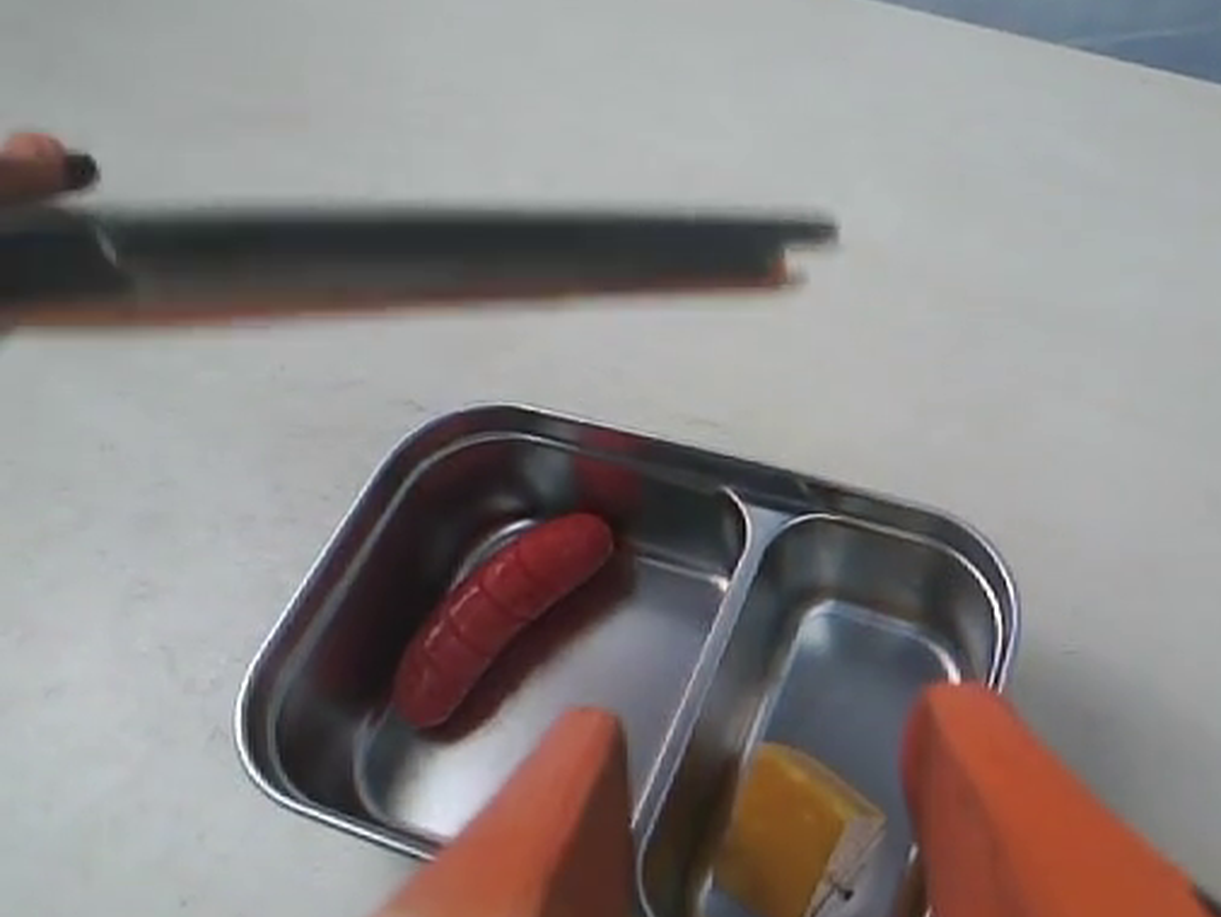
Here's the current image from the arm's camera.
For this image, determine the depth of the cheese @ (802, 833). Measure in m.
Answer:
The depth of the cheese @ (802, 833) is 0.349 m.
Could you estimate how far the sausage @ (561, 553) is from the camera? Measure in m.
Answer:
The distance between the camera and the sausage @ (561, 553) comes out to 0.429 m.
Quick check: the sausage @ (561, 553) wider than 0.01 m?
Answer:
yes
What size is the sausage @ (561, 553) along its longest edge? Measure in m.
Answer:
The true length of the sausage @ (561, 553), not its pixel size, is 0.094 m.
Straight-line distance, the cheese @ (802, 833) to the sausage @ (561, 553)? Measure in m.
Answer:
The distance separating the cheese @ (802, 833) and the sausage @ (561, 553) is roughly 0.139 m.
